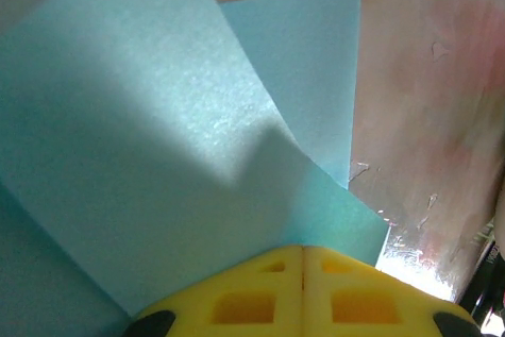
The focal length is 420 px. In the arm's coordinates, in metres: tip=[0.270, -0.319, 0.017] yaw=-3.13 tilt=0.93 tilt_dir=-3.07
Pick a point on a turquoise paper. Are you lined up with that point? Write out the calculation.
Turquoise paper: at (147, 133)
Spot straight below the gripper: (287, 259)
Gap right in the picture ≈ -0.030 m
Gap up in the picture ≈ 0.043 m
Picture right, in the arm's axes = (cos(yaw), sin(yaw)) = (cos(-3.13), sin(-3.13)) = (-1.000, -0.012)
Picture up, in the arm's axes = (-sin(yaw), cos(yaw)) = (0.012, -1.000)
Move = gap right · picture right + gap up · picture up = -0.030 · (-1.000, -0.012) + 0.043 · (0.012, -1.000) = (0.031, -0.043) m
Target = tip + move = (0.270, -0.319) + (0.031, -0.043) = (0.301, -0.362) m
Length of the move = √(0.031² + (-0.043)²) = 0.053 m
Lined up (within 0.02 m)? 0.053 ≥ 0.02, so no
